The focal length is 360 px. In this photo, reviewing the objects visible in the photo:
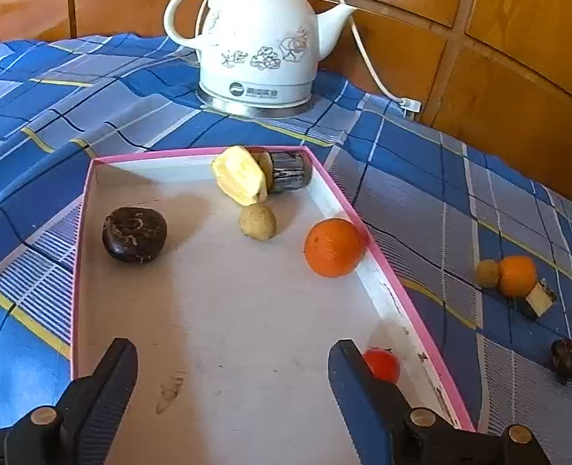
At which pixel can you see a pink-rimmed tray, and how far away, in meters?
(223, 298), 0.218 meters

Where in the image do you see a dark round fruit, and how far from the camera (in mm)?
(134, 235), 210 mm

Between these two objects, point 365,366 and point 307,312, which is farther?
point 307,312

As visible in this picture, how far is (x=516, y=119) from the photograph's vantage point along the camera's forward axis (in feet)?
1.59

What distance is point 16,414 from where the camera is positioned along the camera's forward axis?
0.14m

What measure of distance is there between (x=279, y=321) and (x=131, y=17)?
0.69m

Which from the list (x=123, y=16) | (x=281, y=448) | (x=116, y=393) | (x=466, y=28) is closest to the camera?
(x=116, y=393)

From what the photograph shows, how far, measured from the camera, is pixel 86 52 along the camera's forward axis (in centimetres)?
55.4

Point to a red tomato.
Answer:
(382, 363)

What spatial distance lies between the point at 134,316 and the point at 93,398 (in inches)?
5.14

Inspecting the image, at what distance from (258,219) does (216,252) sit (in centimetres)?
3.7

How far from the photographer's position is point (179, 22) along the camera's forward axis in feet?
1.88

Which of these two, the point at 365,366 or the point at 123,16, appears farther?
the point at 123,16

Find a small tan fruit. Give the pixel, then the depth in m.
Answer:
(256,222), 0.249 m

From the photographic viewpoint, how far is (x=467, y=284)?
0.933ft

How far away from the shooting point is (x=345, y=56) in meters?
0.53

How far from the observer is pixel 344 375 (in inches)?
3.97

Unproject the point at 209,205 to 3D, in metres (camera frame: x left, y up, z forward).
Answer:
(0.060, 0.021, 0.278)

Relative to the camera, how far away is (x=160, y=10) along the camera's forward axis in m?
0.56

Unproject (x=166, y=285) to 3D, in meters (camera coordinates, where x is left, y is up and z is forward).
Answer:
(0.075, -0.034, 0.215)

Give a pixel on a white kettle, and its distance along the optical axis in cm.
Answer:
[261, 47], 36.1 cm

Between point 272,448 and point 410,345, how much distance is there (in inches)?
4.01
